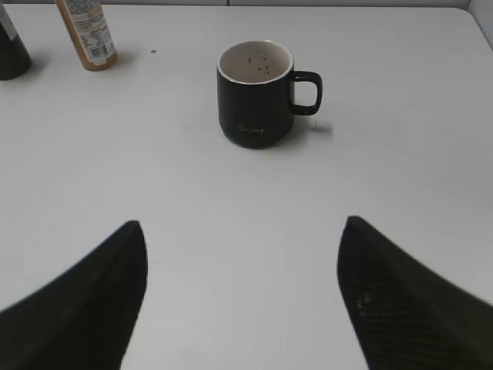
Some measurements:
<question>How far apart sideways are the gripper tips and the handle @ (296, 76), and in what direction, in centimeters?</question>
<answer>right 6.0</answer>
<question>left/right distance from the fingertips to the black mug @ (257, 76)
[centimeters]</question>
<answer>right 2.3</answer>
<question>Distance from the jaw tips to the black mug @ (257, 76) along the approach axis, in centimeters? Just the number.</question>
<answer>35.9</answer>
